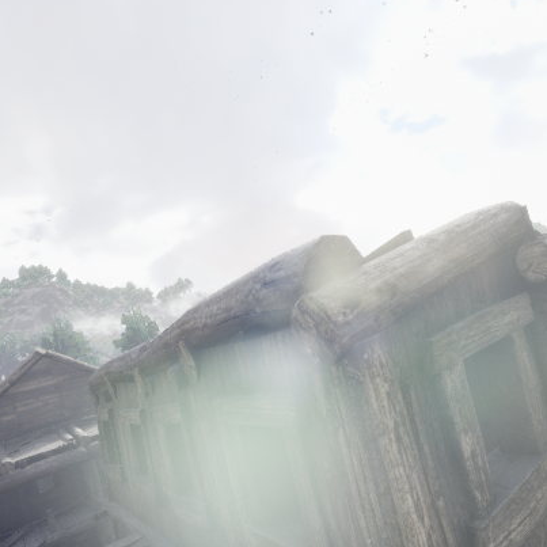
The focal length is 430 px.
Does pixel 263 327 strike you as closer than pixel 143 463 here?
Yes

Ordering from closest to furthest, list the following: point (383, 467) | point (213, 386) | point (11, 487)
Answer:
point (383, 467), point (213, 386), point (11, 487)

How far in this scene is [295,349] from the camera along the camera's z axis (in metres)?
2.85

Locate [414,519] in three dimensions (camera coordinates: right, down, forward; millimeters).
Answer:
(784, 1371, 2213)

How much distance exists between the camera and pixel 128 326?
36.7 metres

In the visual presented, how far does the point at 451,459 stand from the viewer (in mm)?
2610

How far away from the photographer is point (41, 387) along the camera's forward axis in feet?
57.6

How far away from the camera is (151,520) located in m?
6.99

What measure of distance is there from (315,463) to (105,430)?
7.77 metres

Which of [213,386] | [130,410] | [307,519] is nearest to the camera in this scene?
[307,519]

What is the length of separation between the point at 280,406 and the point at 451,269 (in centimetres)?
152

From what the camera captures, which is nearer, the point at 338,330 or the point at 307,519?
the point at 338,330

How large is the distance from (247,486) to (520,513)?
2.15 metres

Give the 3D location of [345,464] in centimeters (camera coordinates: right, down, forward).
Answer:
(43, 116, 247)

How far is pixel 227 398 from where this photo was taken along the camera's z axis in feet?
11.8

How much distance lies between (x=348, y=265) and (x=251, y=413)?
4.41ft

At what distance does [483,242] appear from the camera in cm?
323

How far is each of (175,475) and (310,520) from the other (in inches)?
124

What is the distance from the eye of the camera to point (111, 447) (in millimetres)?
9162

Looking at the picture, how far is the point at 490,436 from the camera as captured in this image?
5731 millimetres

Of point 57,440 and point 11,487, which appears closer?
point 11,487

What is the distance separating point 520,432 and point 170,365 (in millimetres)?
3724

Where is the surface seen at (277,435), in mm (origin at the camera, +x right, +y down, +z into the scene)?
(43, 1442, 3709)
